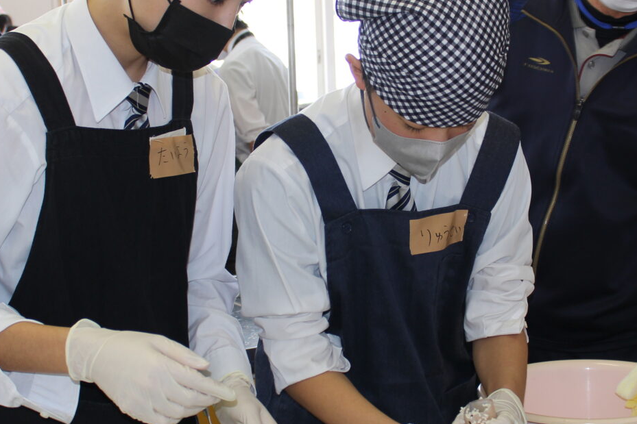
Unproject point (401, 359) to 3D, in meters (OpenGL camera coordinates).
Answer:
(0.13, -0.23, -1.54)

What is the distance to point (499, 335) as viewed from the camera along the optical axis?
64.0 inches

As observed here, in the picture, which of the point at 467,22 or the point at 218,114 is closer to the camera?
the point at 467,22

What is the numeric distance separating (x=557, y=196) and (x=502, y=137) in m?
0.50

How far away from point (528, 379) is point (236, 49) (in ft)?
9.60

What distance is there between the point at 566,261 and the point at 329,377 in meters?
0.82

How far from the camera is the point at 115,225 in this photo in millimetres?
1490

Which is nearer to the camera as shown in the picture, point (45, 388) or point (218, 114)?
point (45, 388)

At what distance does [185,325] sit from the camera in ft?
5.32

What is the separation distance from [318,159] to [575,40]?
2.99ft

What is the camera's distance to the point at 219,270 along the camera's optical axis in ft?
5.51

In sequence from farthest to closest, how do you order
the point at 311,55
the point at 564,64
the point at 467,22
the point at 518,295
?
the point at 311,55 > the point at 564,64 > the point at 518,295 > the point at 467,22

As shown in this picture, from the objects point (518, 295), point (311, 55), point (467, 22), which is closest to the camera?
point (467, 22)

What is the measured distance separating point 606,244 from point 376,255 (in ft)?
2.53

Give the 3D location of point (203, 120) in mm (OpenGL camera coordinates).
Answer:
(-188, 150, -1640)

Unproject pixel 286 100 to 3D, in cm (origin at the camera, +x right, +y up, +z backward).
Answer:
(-14, 50, -446)

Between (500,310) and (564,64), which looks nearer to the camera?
(500,310)

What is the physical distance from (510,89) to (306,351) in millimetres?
890

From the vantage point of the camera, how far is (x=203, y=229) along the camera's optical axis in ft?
5.47

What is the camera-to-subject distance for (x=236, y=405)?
1430mm

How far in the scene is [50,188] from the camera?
4.69ft

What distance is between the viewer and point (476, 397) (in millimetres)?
1699

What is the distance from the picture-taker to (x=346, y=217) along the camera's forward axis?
58.9 inches
